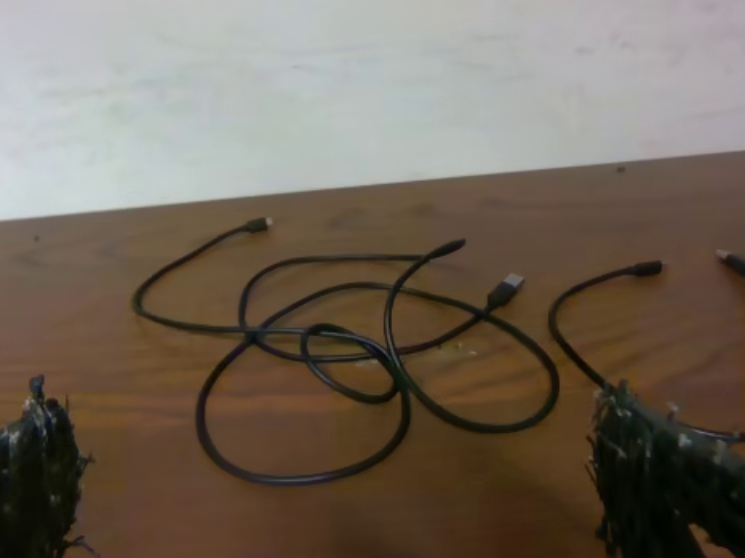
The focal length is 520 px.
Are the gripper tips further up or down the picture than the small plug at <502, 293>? down
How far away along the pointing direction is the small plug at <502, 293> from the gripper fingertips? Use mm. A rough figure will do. 276
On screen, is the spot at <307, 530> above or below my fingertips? below
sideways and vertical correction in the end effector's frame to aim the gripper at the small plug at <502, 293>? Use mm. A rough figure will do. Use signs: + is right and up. +131, -108
